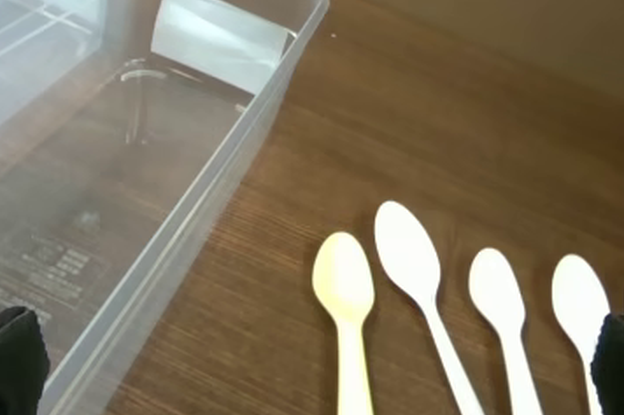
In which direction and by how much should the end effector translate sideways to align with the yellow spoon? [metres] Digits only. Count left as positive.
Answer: -0.011
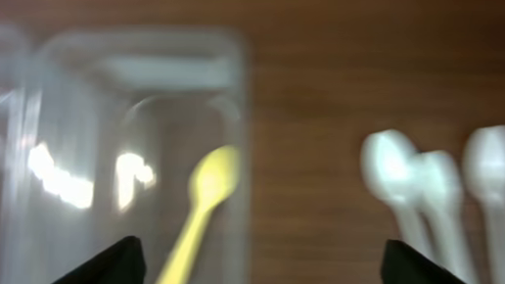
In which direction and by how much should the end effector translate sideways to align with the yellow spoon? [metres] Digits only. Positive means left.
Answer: +0.043
